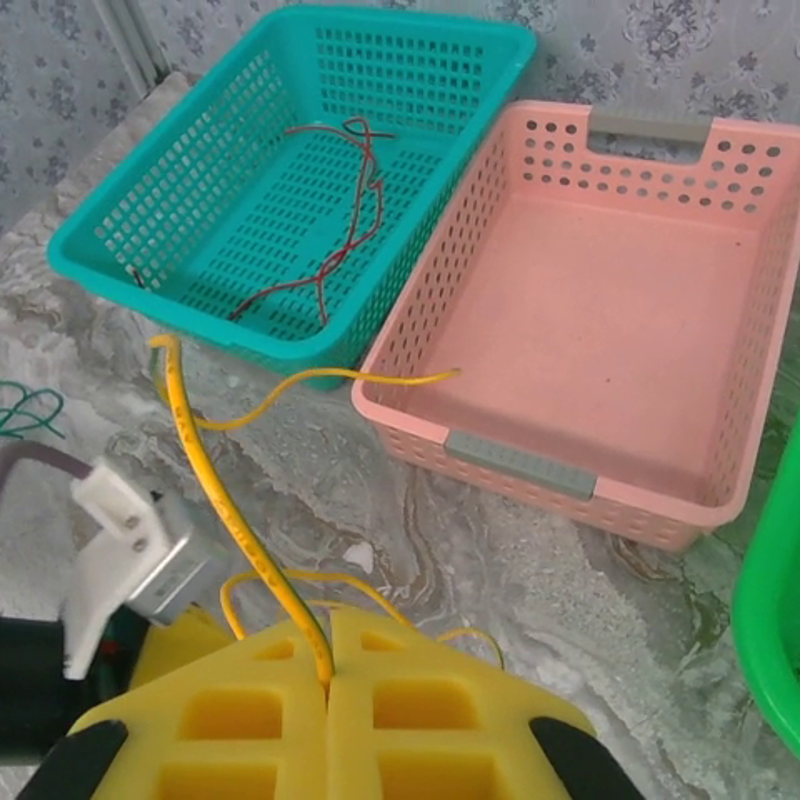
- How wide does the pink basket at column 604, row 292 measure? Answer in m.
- About 0.209 metres.
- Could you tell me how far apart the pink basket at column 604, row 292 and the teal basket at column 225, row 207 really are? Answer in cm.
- They're about 34.1 centimetres apart.
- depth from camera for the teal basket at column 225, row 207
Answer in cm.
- Looks like 61.1 centimetres.
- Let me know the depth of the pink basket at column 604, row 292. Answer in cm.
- Its depth is about 48.1 centimetres.
